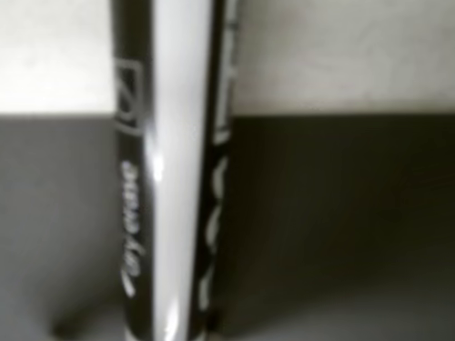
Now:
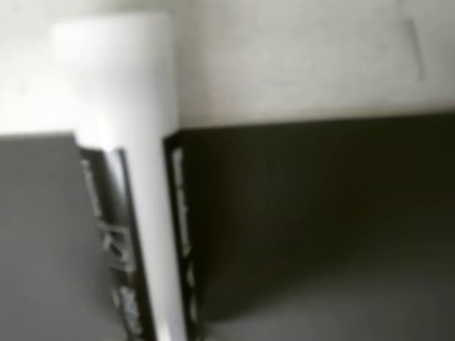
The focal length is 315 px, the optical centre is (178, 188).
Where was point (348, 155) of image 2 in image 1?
[395, 154]
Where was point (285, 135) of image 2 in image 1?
[328, 128]
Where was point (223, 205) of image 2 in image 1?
[251, 202]
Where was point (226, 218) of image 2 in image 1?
[253, 217]
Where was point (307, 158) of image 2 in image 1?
[349, 156]
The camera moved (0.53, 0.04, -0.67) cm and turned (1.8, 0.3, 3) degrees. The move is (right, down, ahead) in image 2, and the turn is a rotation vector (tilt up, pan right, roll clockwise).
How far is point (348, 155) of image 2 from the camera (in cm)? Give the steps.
Match in image 1: (395, 154)
Lens distortion: small
Without the rotation = (395, 154) rotated by (-1.8, -0.3, -3) degrees = (390, 153)
Shift in x = 390 - 348 = 42 px
Pixels from centre = 390 - 178 = 212 px
Depth = (focal length · move right - pixels from centre · move ahead) / shift = (315 · 0.53 - 212 · (-0.67)) / 42 = (166.95 - (-142.04)) / 42 = 308.99 / 42 = 7.4 cm
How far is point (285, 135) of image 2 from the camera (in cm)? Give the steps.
Match in image 1: (328, 128)
Lens distortion: small
Without the rotation = (328, 128) rotated by (-1.8, -0.3, -3) degrees = (322, 131)
Shift in x = 322 - 285 = 37 px
Pixels from centre = 322 - 178 = 144 px
Depth = (focal length · move right - pixels from centre · move ahead) / shift = (315 · 0.53 - 144 · (-0.67)) / 37 = (166.95 - (-96.48)) / 37 = 263.43 / 37 = 7.1 cm
